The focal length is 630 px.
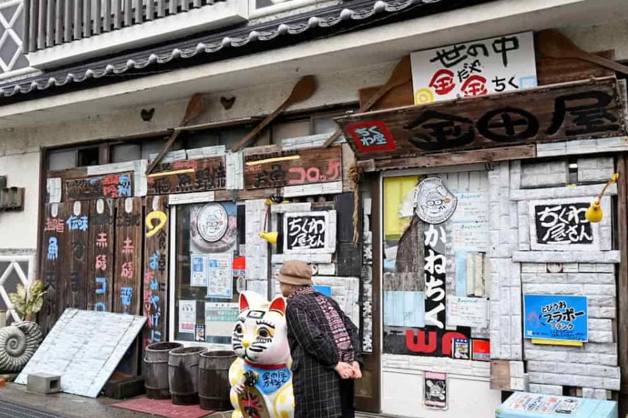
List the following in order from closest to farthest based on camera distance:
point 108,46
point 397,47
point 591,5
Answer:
point 591,5
point 397,47
point 108,46

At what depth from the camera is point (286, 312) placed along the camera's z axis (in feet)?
16.4

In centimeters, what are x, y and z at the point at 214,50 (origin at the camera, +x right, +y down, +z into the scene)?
(-119, -190, 751)

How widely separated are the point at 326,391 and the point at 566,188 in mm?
3206

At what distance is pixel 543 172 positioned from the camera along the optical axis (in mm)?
6354

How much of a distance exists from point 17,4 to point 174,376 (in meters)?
8.05

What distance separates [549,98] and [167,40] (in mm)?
6064

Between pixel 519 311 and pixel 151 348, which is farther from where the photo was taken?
pixel 151 348

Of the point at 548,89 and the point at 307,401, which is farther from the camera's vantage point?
the point at 548,89

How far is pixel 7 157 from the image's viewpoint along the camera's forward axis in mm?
11467

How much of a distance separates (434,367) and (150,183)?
5.00 metres

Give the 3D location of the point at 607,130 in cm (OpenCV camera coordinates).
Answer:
(279, -75, 593)

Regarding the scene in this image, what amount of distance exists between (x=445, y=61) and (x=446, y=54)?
0.22 feet

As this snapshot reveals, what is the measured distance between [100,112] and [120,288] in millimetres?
2818

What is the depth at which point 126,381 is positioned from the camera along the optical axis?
8.43 m

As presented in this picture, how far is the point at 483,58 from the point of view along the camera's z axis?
6.58m

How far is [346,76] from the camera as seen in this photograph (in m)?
7.69

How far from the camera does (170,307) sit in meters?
9.04

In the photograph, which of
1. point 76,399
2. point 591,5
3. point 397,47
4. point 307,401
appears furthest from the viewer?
point 76,399

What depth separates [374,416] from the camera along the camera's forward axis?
283 inches

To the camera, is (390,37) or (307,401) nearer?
(307,401)

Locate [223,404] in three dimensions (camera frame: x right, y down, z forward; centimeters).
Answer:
(-109, 237, 758)

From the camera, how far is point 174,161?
29.9ft
